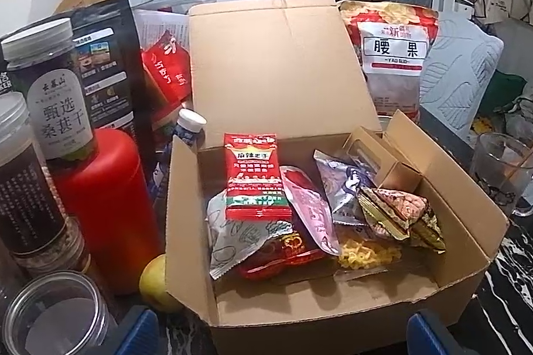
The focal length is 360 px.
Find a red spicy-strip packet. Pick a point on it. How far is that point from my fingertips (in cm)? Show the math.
Where the fingertips would meet: pixel (278, 305), depth ≈ 13.1 cm
Red spicy-strip packet: pixel (252, 171), depth ≈ 35.3 cm
Forward = object depth − fingertip depth = 35.3 − 13.1 = 22.2 cm
Right of the fingertips ≈ -2.5 cm
Down from the fingertips ≈ -7.5 cm
Total distance = √(forward² + right² + down²) = √(22.2² + (-2.5)² + (-7.5)²) = 23.6 cm
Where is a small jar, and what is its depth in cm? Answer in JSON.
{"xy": [41, 57], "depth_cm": 19.6}
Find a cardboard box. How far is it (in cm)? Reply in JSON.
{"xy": [275, 65], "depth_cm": 44.7}
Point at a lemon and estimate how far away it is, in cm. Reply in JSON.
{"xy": [155, 295], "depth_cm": 31.0}
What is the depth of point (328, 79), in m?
0.450
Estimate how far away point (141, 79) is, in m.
0.379
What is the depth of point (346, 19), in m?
0.508
